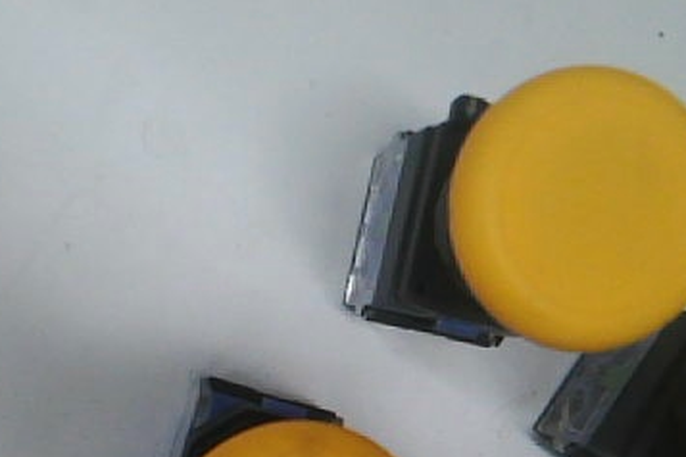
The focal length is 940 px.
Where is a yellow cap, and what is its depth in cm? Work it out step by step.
Pixel: (588, 181)
Endpoints: (586, 68), (586, 350)
Apparent size = 350 - 68 = 282 px
Physical size: about 3.8 cm
Depth = focal length * physical size / apparent size = 940 * 3.8 / 282 = 12.7 cm
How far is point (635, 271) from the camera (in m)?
0.129
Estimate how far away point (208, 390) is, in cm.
18.3
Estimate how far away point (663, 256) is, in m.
0.129
